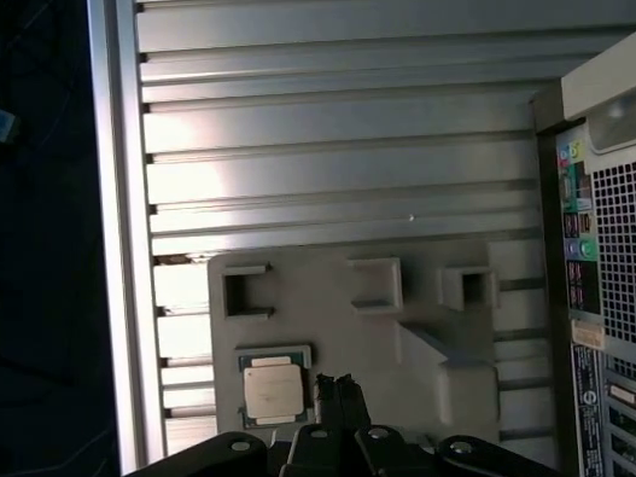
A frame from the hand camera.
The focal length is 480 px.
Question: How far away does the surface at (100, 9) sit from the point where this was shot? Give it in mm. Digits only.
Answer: 367

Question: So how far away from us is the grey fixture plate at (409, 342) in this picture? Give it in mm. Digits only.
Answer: 334

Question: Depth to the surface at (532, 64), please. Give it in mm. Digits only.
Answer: 381

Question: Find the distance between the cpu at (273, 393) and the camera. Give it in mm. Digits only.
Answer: 350

